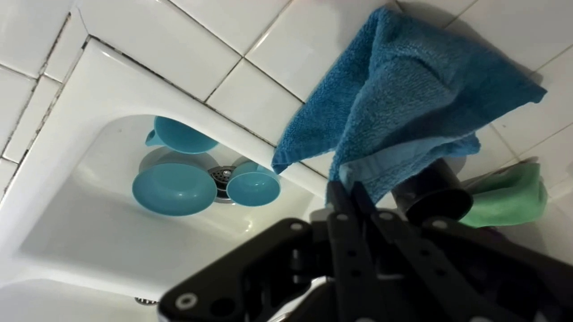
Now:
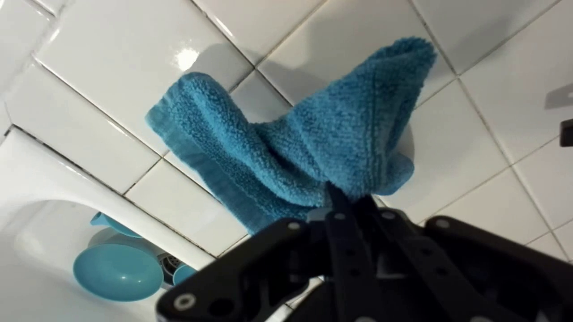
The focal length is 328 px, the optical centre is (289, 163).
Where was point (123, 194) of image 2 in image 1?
[204, 101]
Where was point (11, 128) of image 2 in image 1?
[88, 39]
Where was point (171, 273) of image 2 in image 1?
[222, 189]
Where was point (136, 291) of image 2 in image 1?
[191, 206]
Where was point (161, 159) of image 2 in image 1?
[242, 59]
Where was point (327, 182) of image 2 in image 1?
moved
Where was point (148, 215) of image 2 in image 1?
[229, 121]
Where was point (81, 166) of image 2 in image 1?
[161, 75]
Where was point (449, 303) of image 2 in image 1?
on the gripper
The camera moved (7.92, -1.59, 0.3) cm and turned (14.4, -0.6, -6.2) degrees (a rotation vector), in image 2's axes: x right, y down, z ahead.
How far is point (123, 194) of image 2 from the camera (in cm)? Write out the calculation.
Match in image 1: (204, 101)
Lens distortion: small
Corrected for the turn = (204, 101) rotated by (-14.4, 0.6, 6.2) degrees = (212, 176)
Shift in x = 212 - 123 = 89 px
Pixels from centre = 212 - 289 = -77 px
Depth = (focal length * move right - pixels from centre * move ahead) / shift = (328 * 7.92 - (-77) * 0.3) / 89 = (2597.76 - (-23.1)) / 89 = 2620.86 / 89 = 29.4 cm
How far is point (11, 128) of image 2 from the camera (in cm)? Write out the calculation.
Match in image 1: (88, 39)
Lens distortion: small
Corrected for the turn = (88, 39) rotated by (-14.4, 0.6, 6.2) degrees = (115, 108)
Shift in x = 115 - 11 = 104 px
Pixels from centre = 115 - 289 = -174 px
Depth = (focal length * move right - pixels from centre * move ahead) / shift = (328 * 7.92 - (-174) * 0.3) / 104 = (2597.76 - (-52.2)) / 104 = 2649.96 / 104 = 25.5 cm
